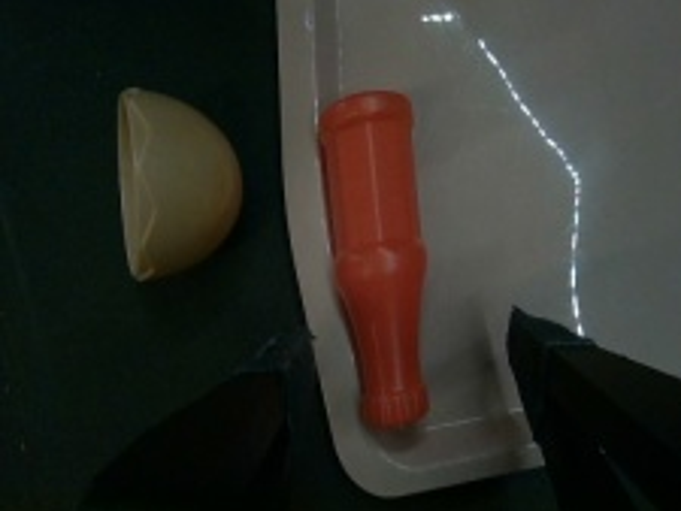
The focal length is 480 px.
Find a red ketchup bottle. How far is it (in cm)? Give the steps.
Pixel: (379, 258)
Edges: (336, 264), (424, 255)
Size in the image = √((424 − 336)² + (264 − 255)²) = 88 px
Real size ≈ 2.7 cm
Depth = focal length × real size ÷ size in the image = 480 × 2.7 ÷ 88 = 14.7 cm
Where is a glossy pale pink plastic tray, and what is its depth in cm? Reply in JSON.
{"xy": [591, 86], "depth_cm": 17.2}
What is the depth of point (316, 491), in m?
0.162
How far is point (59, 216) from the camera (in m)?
0.167
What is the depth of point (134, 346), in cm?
16.5
